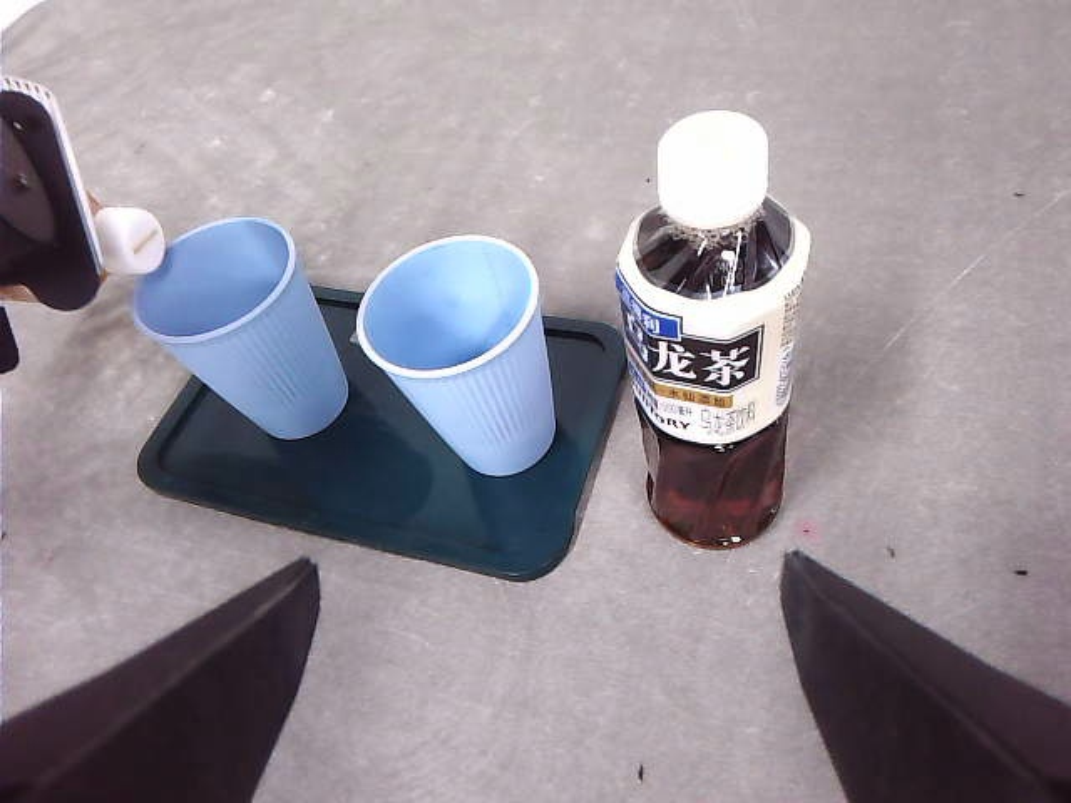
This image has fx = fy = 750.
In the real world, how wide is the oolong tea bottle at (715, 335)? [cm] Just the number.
5.6
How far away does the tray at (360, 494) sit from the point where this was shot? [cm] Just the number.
41.0
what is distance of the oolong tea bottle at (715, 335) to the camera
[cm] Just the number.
23.1
